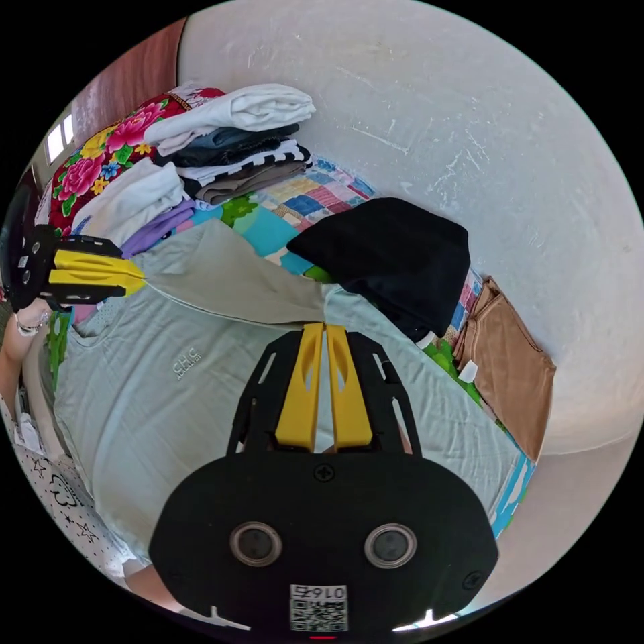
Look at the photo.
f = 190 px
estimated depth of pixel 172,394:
25.3 cm
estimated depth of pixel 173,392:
25.5 cm
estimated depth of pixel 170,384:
25.9 cm
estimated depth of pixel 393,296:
30.0 cm
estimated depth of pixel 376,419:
6.4 cm
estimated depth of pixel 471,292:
47.6 cm
